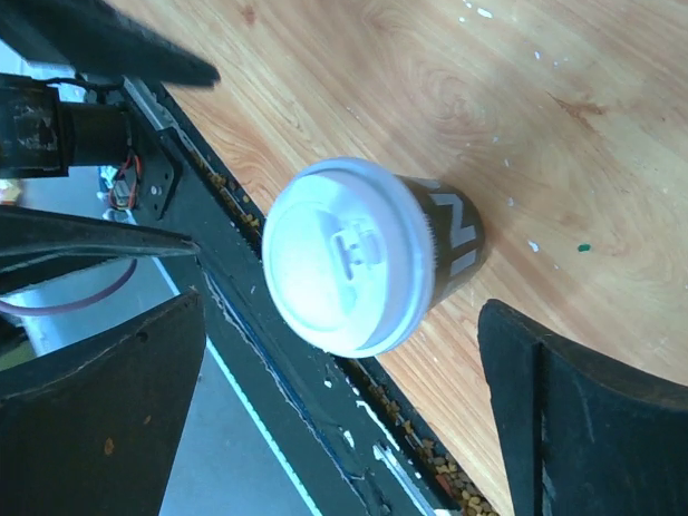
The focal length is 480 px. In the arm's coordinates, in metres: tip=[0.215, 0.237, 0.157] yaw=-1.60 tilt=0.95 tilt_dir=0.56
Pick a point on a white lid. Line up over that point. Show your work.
White lid: at (346, 234)
Going straight down, the gripper lands at: (422, 277)
Error right in the image ≈ -0.032 m
Error up in the image ≈ 0.016 m
Image right, in the arm's axes = (cos(yaw), sin(yaw)) = (cos(-1.60), sin(-1.60)) = (-0.029, -1.000)
Image up, in the arm's axes = (-sin(yaw), cos(yaw)) = (1.000, -0.029)
Move = error right × image right + error up × image up = -0.032 × (-0.029, -1.000) + 0.016 × (1.000, -0.029) = (0.017, 0.032) m
New position = tip + move = (0.215, 0.237) + (0.017, 0.032) = (0.232, 0.269) m
Length of the move = √(0.017² + 0.032²) = 0.036 m
Already lined up (within 0.02 m)? 0.036 ≥ 0.02, so no
